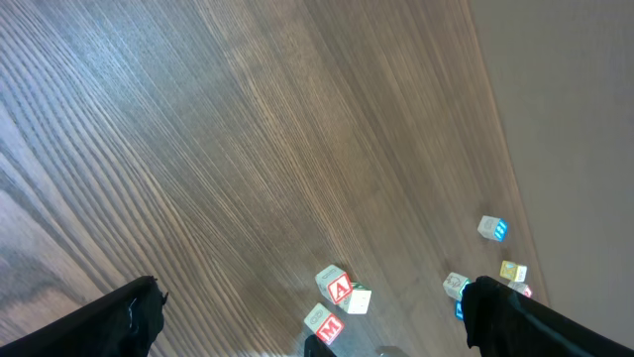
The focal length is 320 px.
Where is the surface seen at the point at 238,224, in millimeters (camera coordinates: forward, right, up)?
(341, -85, -48)

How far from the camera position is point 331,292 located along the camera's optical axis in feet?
1.222

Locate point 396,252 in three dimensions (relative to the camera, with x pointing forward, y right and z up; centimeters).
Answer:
(45.7, 11.2, -10.3)

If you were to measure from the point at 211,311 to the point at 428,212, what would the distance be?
0.325 m

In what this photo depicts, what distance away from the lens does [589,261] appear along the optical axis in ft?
1.858

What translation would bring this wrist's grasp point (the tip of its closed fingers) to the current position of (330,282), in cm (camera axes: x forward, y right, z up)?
(27.7, 1.5, -8.5)

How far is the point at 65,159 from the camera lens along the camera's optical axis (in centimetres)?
26.4

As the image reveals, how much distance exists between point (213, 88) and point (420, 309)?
428 mm

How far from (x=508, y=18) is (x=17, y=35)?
1.820 feet

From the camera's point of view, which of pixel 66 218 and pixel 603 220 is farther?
pixel 603 220

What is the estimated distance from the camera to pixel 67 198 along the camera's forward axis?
0.877ft

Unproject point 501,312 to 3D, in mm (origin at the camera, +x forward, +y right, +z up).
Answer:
(80, 46, -33)

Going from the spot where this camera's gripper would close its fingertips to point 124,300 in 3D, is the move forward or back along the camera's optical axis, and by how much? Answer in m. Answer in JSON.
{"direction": "back", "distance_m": 0.017}

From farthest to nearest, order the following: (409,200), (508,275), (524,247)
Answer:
(524,247), (508,275), (409,200)

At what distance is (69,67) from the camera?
259 mm

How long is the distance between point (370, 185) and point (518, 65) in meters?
0.298

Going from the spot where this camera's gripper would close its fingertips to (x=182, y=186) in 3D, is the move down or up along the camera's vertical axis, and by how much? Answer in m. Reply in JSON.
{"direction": "up", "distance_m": 0.027}

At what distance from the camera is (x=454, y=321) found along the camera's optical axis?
1.764 feet

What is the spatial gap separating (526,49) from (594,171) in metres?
0.210

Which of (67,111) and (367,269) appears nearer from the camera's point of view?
(67,111)

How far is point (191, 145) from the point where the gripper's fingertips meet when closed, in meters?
0.256

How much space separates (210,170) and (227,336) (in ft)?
0.597

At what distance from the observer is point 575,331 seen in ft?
0.203

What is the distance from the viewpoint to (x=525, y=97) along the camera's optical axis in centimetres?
49.6

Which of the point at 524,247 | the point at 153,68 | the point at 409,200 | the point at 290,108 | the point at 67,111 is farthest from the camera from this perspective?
the point at 524,247

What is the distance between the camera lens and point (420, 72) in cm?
44.6

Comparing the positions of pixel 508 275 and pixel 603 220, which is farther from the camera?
pixel 508 275
